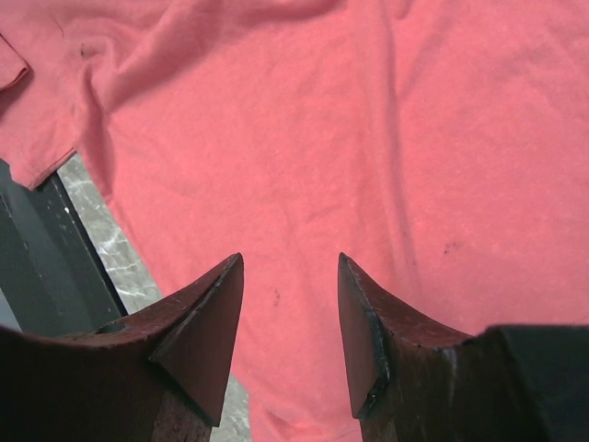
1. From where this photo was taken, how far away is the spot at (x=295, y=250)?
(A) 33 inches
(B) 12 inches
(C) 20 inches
B
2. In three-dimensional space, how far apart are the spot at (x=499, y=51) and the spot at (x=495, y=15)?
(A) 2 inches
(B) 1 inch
B
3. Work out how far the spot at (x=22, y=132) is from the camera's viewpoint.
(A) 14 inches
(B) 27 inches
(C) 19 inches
A
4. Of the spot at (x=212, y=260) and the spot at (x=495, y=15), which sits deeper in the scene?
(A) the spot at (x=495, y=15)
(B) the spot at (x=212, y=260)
B
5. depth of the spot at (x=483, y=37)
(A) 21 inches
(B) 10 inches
B
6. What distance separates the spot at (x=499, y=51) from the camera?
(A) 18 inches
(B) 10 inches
B
